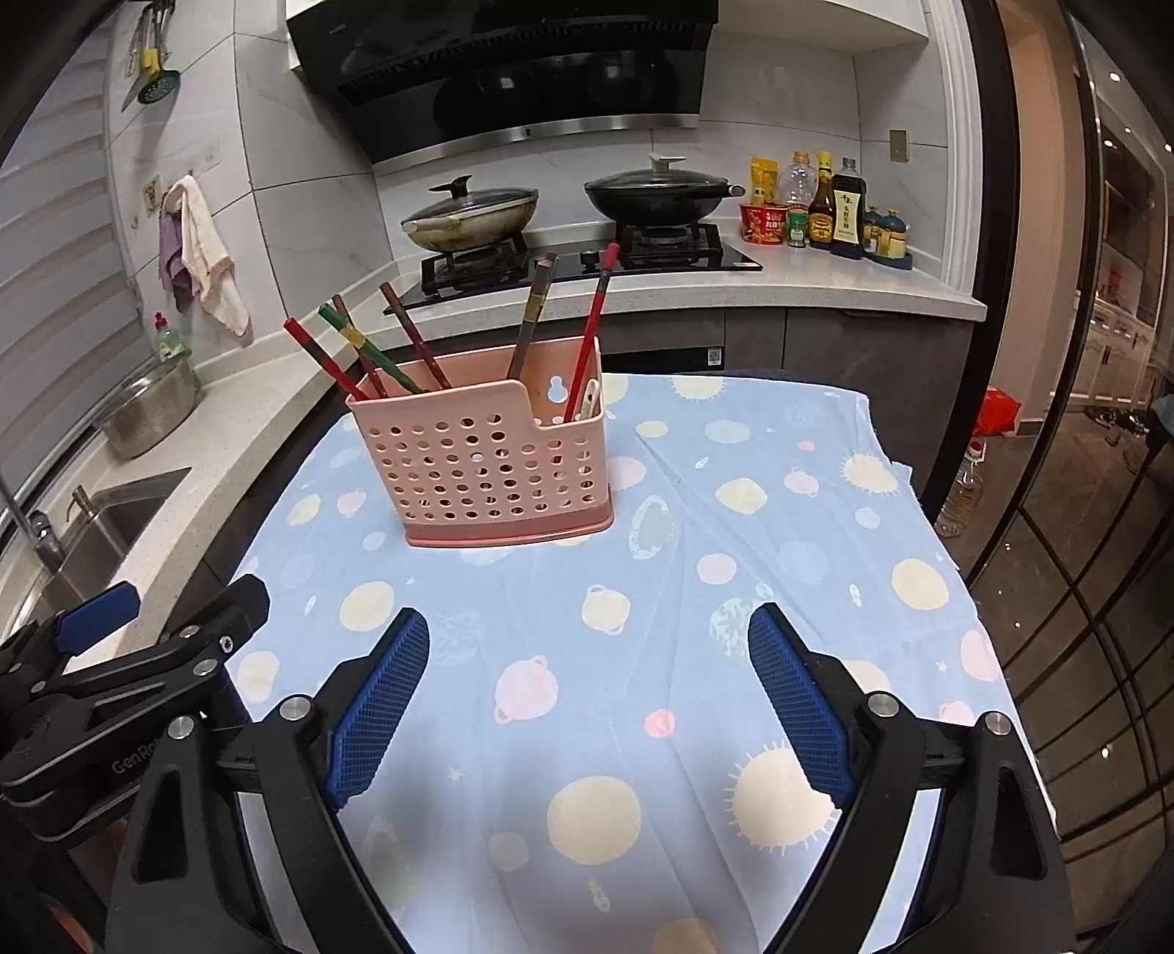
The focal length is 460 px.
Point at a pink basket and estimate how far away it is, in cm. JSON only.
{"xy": [478, 465], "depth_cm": 32.6}
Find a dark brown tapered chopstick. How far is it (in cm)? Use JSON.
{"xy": [389, 293], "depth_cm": 29.5}
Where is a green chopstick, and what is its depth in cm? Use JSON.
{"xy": [328, 312], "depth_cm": 22.9}
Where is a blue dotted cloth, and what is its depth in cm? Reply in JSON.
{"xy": [588, 776], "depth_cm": 22.4}
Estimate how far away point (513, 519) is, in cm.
36.3
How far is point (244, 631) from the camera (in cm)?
11.1
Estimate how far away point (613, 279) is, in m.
0.763
